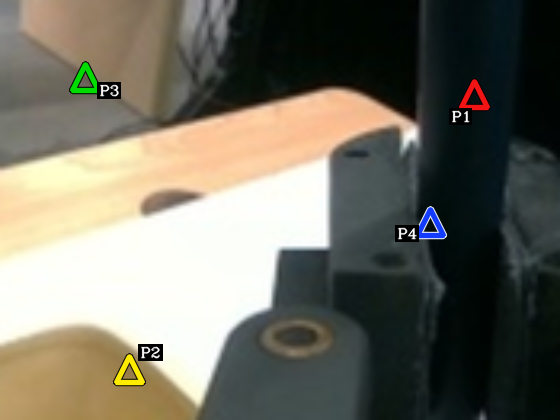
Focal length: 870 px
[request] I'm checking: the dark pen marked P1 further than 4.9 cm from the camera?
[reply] Yes.
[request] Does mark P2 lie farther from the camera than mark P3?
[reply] No.
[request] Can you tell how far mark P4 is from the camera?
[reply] 8.8 cm.
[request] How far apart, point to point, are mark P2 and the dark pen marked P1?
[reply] 13.8 cm.
